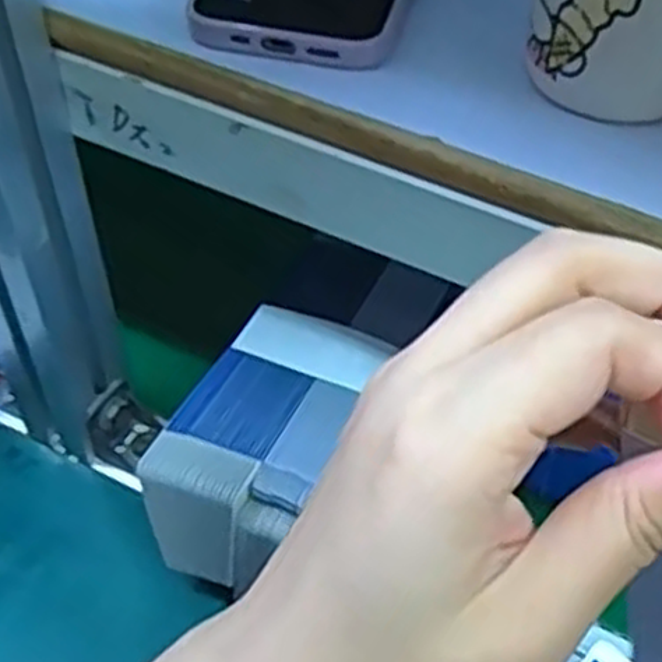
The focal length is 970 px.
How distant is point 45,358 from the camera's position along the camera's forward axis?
0.464 metres

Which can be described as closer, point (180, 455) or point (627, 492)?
point (627, 492)

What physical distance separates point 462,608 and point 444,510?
0.069ft

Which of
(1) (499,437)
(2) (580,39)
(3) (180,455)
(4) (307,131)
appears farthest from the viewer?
(3) (180,455)

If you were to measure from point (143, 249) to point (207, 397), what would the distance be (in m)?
0.391

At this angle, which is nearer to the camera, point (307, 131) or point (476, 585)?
point (476, 585)

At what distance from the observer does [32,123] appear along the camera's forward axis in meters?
0.384

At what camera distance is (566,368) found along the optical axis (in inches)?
7.04

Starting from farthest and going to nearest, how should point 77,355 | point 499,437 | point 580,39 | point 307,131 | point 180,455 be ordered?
1. point 77,355
2. point 180,455
3. point 307,131
4. point 580,39
5. point 499,437

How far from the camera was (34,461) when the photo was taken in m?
0.517

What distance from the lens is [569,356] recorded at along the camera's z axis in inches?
7.05

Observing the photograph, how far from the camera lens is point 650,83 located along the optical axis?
0.309 meters

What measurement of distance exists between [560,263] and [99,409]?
1.129 feet

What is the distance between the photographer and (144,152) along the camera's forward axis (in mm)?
388

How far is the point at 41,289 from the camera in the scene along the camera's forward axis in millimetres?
438

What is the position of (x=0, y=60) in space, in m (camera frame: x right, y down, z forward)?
(-0.116, -0.096, 0.358)

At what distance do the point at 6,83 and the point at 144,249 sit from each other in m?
0.432

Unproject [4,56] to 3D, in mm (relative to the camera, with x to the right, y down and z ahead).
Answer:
(-115, -98, 360)

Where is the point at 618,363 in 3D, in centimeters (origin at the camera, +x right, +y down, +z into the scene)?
(5.5, 0.6, 18.3)

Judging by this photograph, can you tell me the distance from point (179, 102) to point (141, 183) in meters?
0.410

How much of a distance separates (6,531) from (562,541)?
1.195ft

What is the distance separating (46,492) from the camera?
507 mm

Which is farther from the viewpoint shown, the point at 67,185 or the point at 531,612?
the point at 67,185
